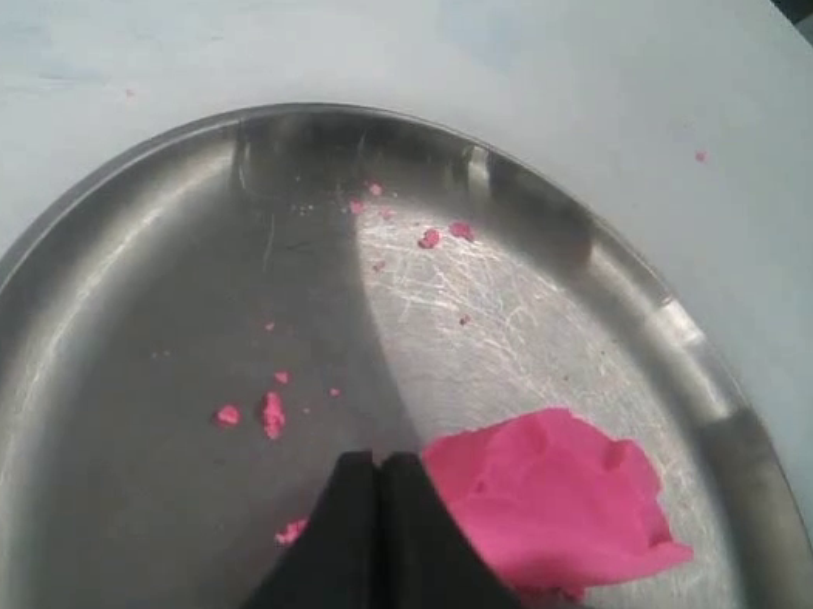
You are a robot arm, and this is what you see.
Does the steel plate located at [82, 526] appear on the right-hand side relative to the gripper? no
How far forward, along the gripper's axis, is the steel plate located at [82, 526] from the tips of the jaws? 1.0 inches
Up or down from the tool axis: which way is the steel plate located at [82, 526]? down
